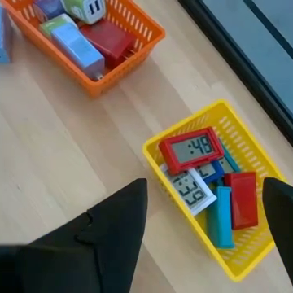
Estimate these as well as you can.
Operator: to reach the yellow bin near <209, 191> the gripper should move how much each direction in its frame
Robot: 1.6 cm to the right, 8.5 cm down, 14.3 cm forward.
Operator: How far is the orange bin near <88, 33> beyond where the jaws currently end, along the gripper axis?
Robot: 23.9 cm.
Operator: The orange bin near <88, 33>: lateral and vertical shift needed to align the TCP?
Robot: 12.3 cm to the left, 6.9 cm up.
